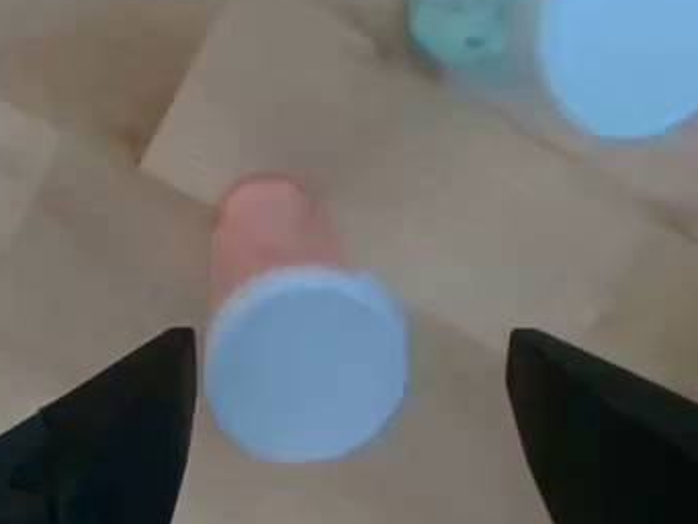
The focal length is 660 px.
- Would a gripper entering from the left border of the photo reach the pale green bottle at (582, 13) sooner than one entering from the right border? Return JSON.
- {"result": "no"}
- If the picture stays fixed, which way must the frame move to put the pale green bottle at (582, 13) in the centre, right or left? Return JSON.
- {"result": "right"}
